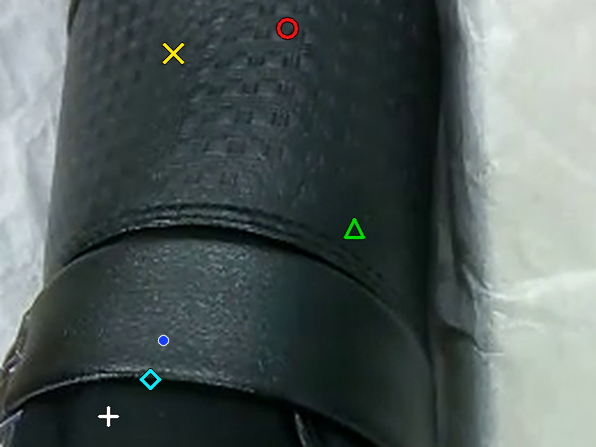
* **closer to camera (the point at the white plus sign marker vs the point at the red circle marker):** the point at the white plus sign marker
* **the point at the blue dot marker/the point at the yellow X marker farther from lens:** the point at the yellow X marker
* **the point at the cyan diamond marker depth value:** 91 mm
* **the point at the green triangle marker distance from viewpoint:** 109 mm
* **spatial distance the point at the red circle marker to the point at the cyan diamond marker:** 51 mm
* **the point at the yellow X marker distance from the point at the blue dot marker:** 41 mm
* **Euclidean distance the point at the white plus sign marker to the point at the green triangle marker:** 40 mm
